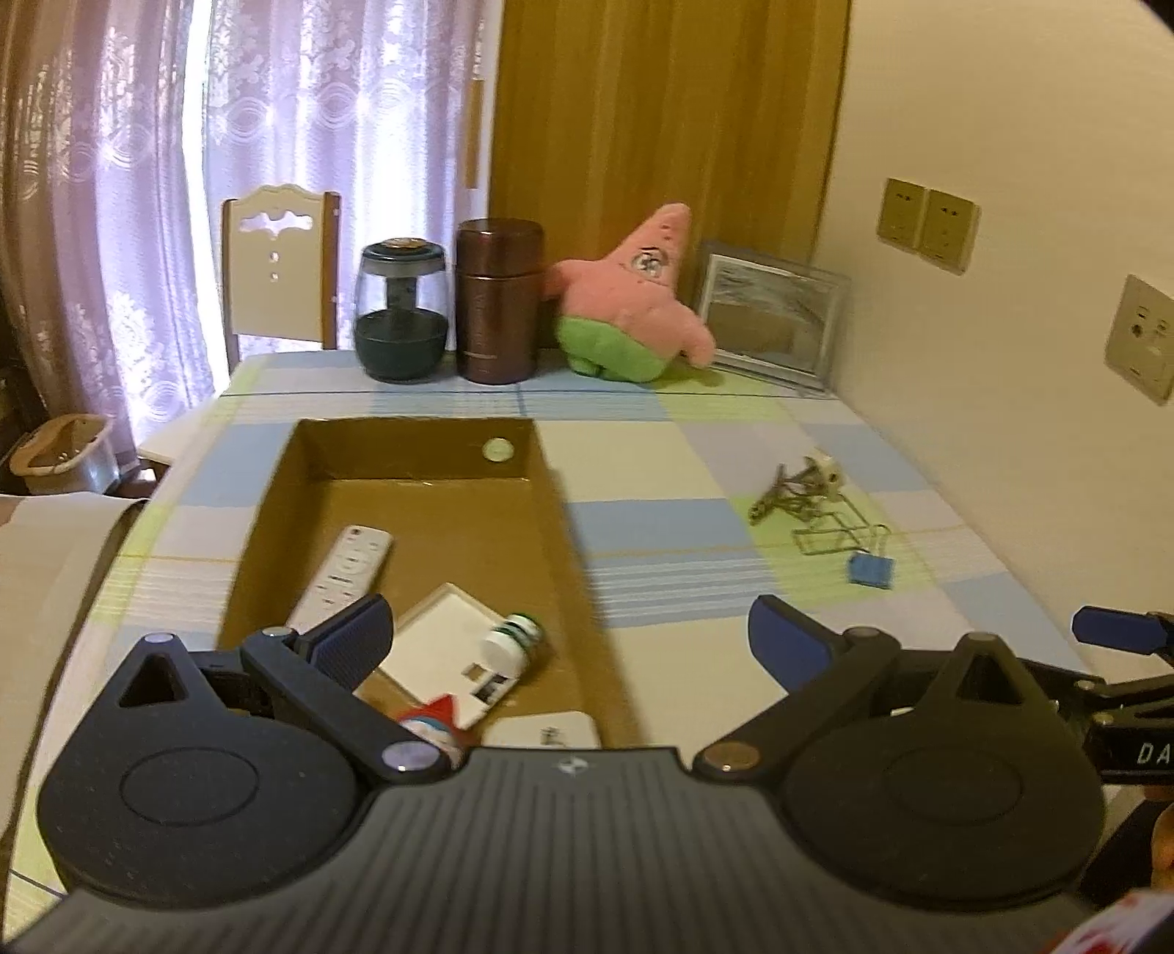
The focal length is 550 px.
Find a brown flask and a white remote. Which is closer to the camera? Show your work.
Brown flask: at (499, 253), depth: about 59.2 cm
White remote: at (344, 577), depth: about 35.5 cm
Depths: 35.5 < 59.2
Closer: white remote
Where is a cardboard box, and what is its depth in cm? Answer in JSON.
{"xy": [470, 521], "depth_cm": 44.8}
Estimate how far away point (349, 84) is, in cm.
112.3
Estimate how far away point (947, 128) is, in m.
0.448
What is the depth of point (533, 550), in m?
0.427
